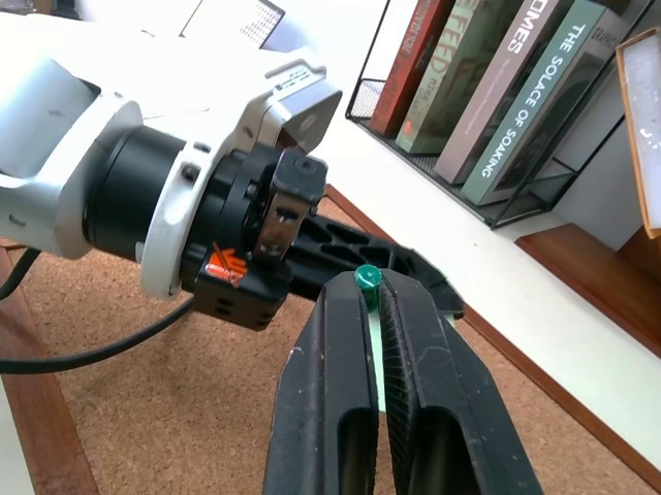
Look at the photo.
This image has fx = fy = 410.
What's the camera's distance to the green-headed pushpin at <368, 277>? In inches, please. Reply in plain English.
Its depth is about 3.9 in.

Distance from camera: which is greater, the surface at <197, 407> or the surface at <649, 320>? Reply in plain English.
It would be the surface at <649, 320>.

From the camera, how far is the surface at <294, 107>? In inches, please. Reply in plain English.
It's roughly 6.4 in from the lens.

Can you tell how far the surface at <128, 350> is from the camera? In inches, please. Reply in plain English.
Close to 8.0 in.

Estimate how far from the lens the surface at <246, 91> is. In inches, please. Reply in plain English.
The camera is 6.1 in from the surface at <246, 91>.

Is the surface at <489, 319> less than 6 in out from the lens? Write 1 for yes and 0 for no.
0

